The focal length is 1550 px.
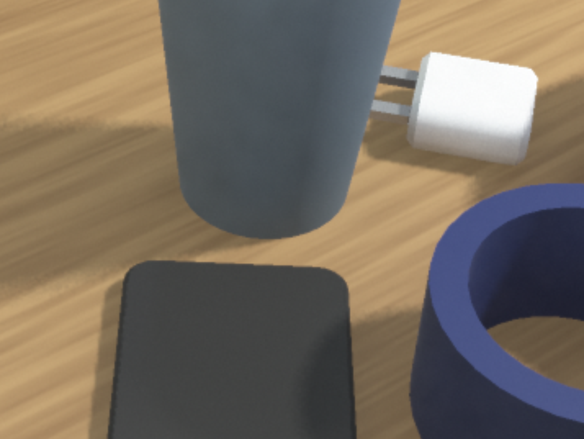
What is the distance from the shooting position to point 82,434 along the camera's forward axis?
1.503ft

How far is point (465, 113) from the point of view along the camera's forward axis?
55.1 cm

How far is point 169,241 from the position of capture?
1.711ft

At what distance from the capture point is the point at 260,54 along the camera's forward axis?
1.517 feet

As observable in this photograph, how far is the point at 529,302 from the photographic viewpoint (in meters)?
0.501

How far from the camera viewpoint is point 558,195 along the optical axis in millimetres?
479

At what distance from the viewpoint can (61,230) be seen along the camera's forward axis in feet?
1.712

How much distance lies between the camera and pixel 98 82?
58.3cm
